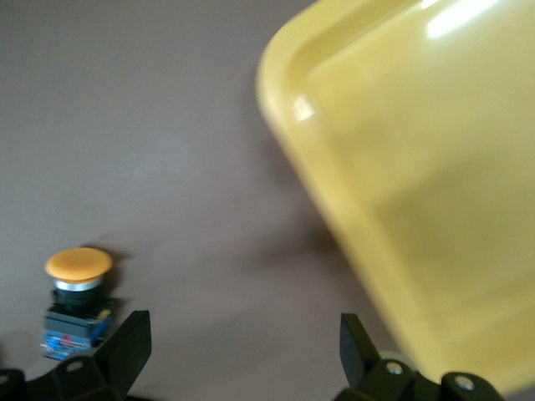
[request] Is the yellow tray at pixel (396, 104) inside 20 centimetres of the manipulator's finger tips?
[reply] yes
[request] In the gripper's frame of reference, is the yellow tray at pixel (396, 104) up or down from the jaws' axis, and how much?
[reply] up: 11.7 centimetres
